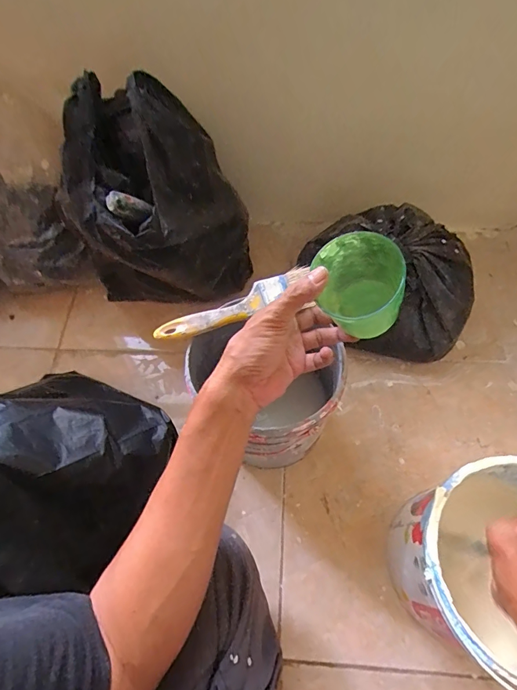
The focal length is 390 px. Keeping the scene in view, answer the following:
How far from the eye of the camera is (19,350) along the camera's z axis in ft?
2.20

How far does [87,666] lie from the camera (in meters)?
0.29

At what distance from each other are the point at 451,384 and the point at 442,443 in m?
0.10

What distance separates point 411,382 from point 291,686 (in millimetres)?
424

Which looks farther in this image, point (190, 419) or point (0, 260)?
point (0, 260)

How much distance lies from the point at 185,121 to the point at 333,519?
56.3cm

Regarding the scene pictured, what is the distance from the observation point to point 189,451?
33.4 centimetres

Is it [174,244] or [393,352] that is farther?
[393,352]

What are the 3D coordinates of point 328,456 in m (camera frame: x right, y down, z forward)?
(0.101, 0.161, 0.568)

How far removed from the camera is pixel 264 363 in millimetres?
333

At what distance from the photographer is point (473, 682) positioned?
0.44 meters

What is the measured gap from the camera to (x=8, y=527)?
39.0 centimetres

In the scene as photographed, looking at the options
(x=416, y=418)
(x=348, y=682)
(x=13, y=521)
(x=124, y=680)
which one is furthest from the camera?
(x=416, y=418)

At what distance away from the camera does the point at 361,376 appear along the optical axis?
0.62 metres

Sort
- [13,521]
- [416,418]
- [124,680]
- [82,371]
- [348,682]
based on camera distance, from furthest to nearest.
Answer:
1. [82,371]
2. [416,418]
3. [348,682]
4. [13,521]
5. [124,680]

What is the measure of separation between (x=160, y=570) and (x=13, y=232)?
0.56 m

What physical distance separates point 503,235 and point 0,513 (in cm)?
87.5

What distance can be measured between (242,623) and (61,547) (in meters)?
0.21

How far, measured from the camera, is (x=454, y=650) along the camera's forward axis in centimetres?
45.4

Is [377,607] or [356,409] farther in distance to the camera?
[356,409]

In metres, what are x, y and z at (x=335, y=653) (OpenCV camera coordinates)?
(0.090, 0.362, 0.459)

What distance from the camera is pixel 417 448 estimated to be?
22.40 inches

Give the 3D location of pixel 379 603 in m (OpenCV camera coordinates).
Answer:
(0.149, 0.318, 0.481)
